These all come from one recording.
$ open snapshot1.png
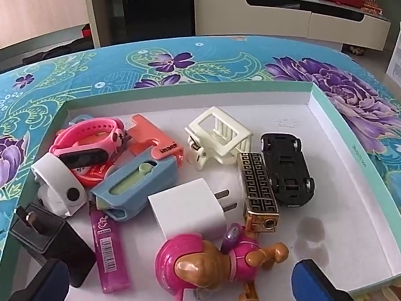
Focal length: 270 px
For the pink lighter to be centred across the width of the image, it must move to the right.
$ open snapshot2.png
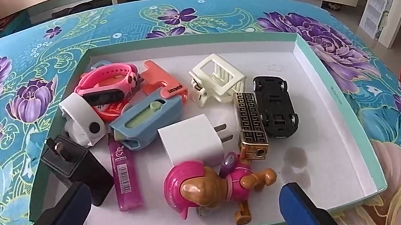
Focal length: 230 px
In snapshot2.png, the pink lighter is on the left.
